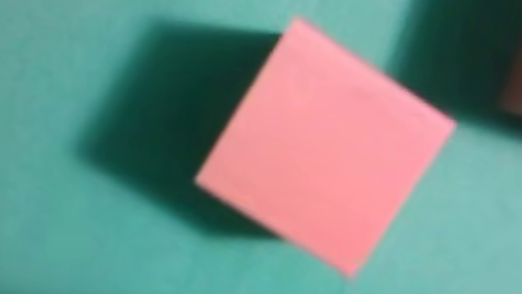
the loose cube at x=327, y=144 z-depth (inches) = 4.3
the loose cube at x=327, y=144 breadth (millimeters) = 31
